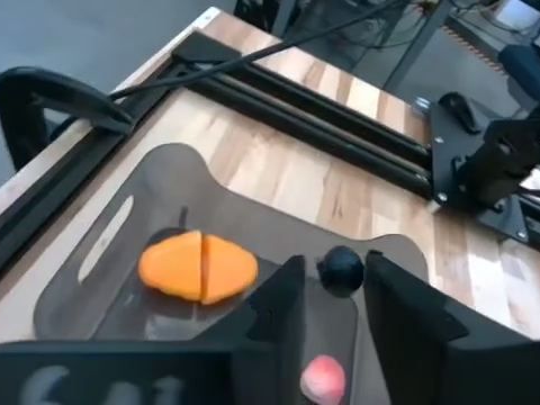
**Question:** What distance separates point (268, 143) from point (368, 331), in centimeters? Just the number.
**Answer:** 17.4

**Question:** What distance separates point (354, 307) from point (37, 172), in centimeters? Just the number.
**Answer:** 22.0

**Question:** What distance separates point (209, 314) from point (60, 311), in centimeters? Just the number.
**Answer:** 7.8

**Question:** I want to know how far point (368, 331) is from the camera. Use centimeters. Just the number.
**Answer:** 24.7

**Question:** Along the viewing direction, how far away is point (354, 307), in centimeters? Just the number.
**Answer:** 25.4

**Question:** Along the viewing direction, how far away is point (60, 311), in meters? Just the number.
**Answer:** 0.201

